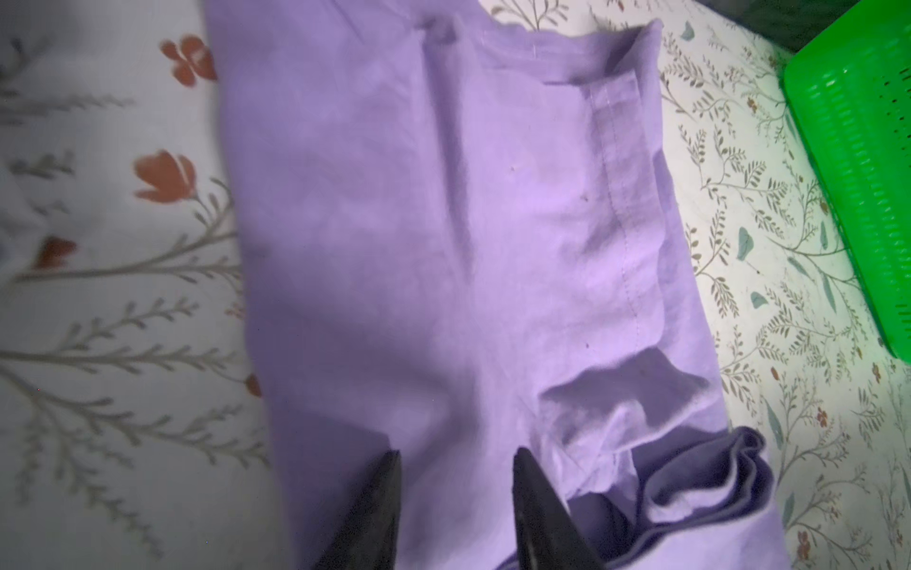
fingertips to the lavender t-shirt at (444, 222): Left 3 mm, up 53 mm and forward 56 mm.
